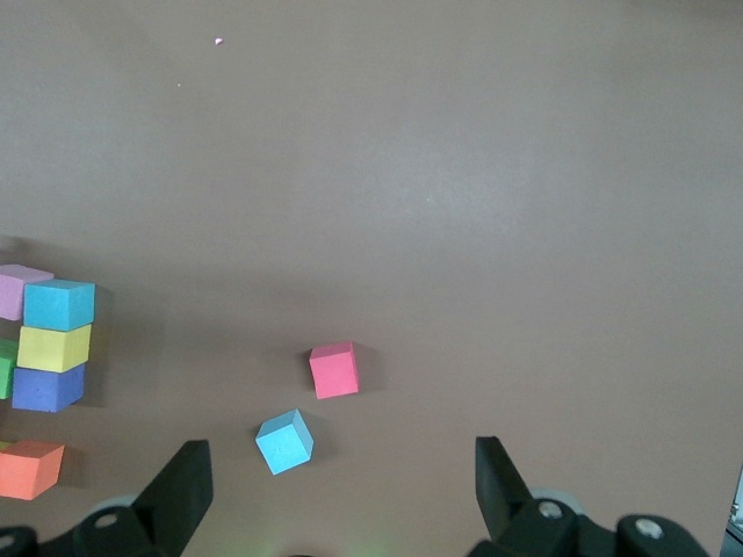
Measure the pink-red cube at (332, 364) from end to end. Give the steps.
Physical size ≈ 7.0 cm
Opposite edges: (329, 346), (338, 395)
Apparent size = √((338 - 329)² + (395 - 346)²) = 50 px
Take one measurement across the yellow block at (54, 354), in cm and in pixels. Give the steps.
Physical size ≈ 5.5 cm
Opposite edges: (54, 331), (54, 370)
Apparent size = 370 - 331 = 39 px
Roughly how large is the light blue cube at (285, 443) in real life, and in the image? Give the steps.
Physical size ≈ 7.7 cm
Opposite edges: (273, 418), (296, 465)
Apparent size = √((296 - 273)² + (465 - 418)²) = 52 px
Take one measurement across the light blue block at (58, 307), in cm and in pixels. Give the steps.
Physical size ≈ 7.1 cm
Opposite edges: (57, 329), (60, 280)
Apparent size = √((60 - 57)² + (329 - 280)²) = 49 px
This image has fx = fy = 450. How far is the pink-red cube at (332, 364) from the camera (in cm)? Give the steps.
Depth = focal length · physical size / apparent size = 450 · 7.0 / 50 = 63.0 cm
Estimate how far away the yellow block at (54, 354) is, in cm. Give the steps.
Depth = focal length · physical size / apparent size = 450 · 5.5 / 39 = 63.5 cm
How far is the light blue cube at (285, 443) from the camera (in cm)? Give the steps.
Depth = focal length · physical size / apparent size = 450 · 7.7 / 52 = 66.6 cm
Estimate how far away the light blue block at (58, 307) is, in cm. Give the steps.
Depth = focal length · physical size / apparent size = 450 · 7.1 / 49 = 65.2 cm
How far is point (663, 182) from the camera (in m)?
0.66
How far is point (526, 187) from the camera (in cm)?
65.7
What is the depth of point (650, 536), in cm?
9.2
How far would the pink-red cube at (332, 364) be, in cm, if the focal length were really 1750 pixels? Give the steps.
Depth = focal length · physical size / apparent size = 1750 · 7.0 / 50 = 245.0 cm
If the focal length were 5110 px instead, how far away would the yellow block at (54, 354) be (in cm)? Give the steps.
Depth = focal length · physical size / apparent size = 5110 · 5.5 / 39 = 720.6 cm
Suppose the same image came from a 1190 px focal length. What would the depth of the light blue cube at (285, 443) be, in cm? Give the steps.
Depth = focal length · physical size / apparent size = 1190 · 7.7 / 52 = 176.2 cm
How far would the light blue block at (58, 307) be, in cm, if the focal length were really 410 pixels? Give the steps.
Depth = focal length · physical size / apparent size = 410 · 7.1 / 49 = 59.4 cm
